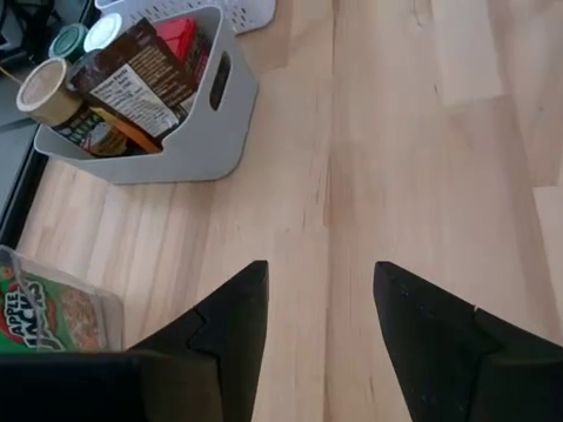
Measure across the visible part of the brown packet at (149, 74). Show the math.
Actual size ≈ 7.3 cm
Edge pixels: (112, 112), (172, 52)
Size in pixels = sqrt((172 - 112)^2 + (112 - 52)^2) = 85 px
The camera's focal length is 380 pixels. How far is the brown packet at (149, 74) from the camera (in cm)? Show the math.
Distance from the camera = focal length * actual size / size in pixels = 380 * 7.3 / 85 = 32.6 cm
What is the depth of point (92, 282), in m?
0.373
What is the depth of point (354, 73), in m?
0.344
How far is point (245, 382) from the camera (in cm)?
7.8
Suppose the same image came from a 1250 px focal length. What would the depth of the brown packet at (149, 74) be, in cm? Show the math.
Distance from the camera = focal length * actual size / size in pixels = 1250 * 7.3 / 85 = 107.4 cm
